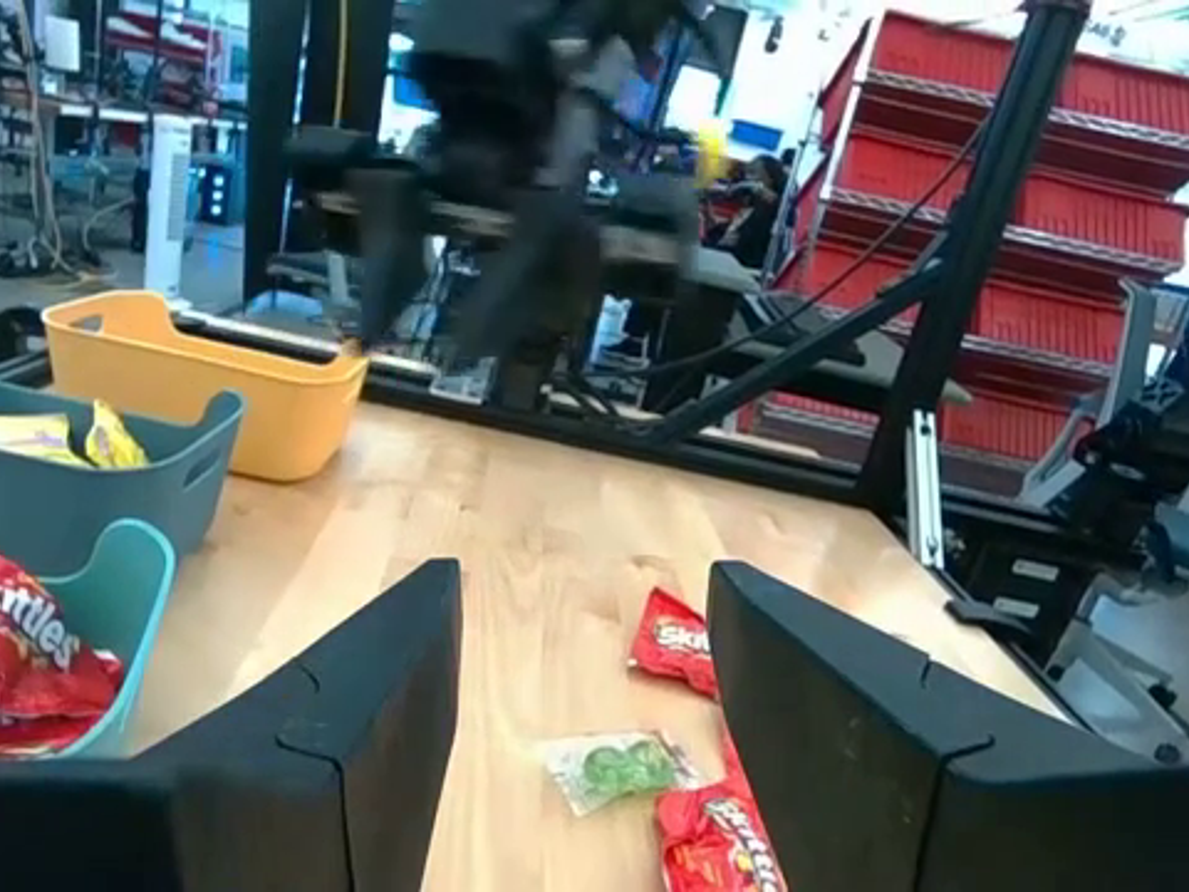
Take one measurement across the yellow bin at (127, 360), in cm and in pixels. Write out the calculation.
True span ≈ 19.6 cm
Opposite edges: (47, 336), (344, 430)
Apparent span = √((344 - 47)² + (430 - 336)²) = 312 px
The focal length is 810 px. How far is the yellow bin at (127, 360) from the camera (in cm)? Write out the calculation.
Distance from the camera = focal length · true span / apparent span = 810 · 19.6 / 312 = 50.9 cm
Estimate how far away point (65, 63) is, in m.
3.806
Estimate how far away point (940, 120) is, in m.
2.429
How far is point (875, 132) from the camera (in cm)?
246.6
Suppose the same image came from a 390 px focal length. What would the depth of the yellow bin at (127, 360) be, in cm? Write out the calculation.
Distance from the camera = focal length · true span / apparent span = 390 · 19.6 / 312 = 24.5 cm
